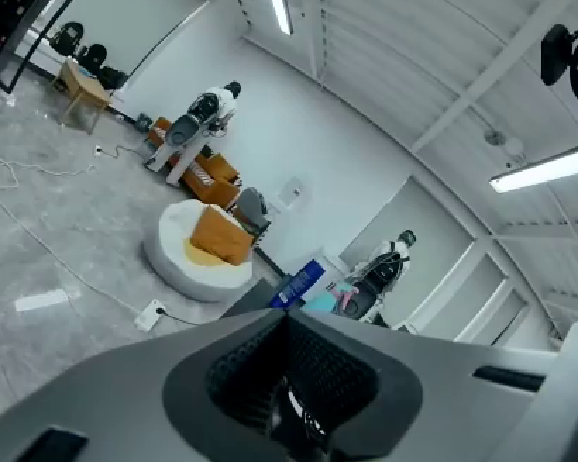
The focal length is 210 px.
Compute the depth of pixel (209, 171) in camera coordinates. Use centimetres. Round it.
Roughly 321 centimetres from the viewpoint.

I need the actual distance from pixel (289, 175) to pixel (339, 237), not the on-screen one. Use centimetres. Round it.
Straight line: 124 centimetres.

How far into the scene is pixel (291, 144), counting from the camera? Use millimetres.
The depth is 3240 millimetres.

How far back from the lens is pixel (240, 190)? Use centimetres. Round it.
Somewhere near 327 centimetres.

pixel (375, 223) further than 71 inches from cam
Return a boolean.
true

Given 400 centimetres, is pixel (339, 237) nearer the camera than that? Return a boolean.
true

